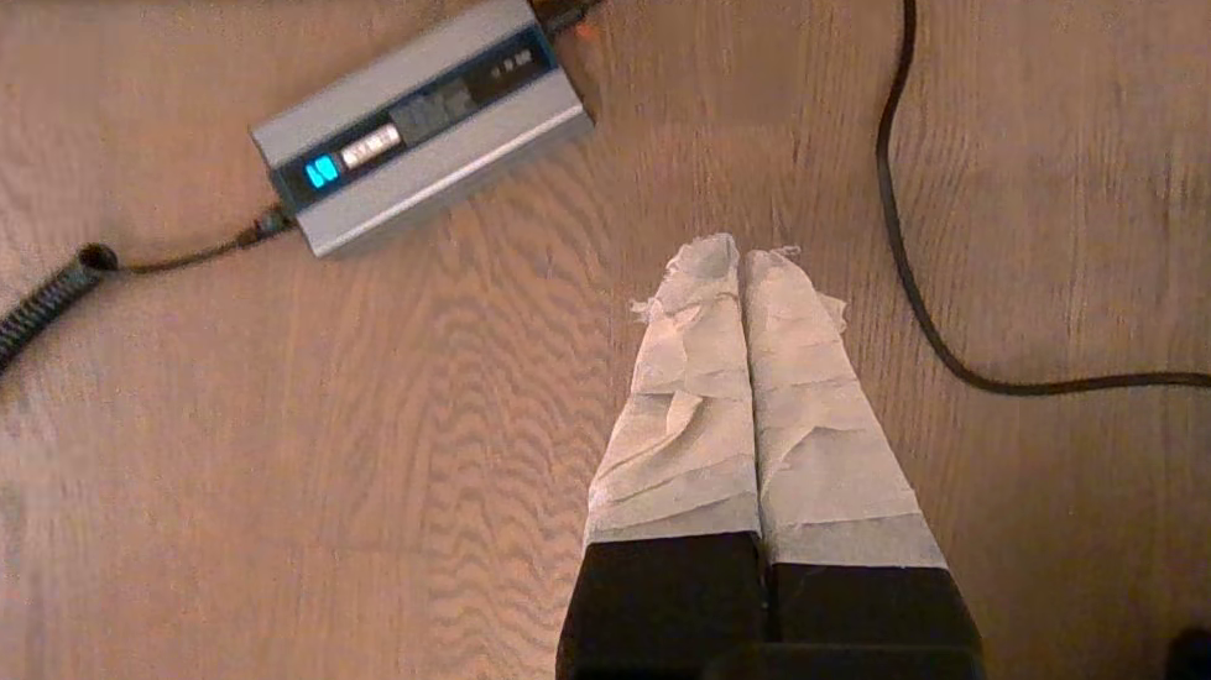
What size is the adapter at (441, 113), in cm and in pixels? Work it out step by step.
Physical span ≈ 22.4 cm
Edges: (281, 197), (554, 55)
Apparent span = √((554 - 281)² + (197 - 55)²) = 308 px
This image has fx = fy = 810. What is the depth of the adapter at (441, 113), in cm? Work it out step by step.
Depth = focal length × physical span / apparent span = 810 × 22.4 / 308 = 58.9 cm
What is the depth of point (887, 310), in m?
0.617
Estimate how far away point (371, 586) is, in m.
0.649
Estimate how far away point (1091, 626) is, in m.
0.612
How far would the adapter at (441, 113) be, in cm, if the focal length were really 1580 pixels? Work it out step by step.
Depth = focal length × physical span / apparent span = 1580 × 22.4 / 308 = 114.9 cm
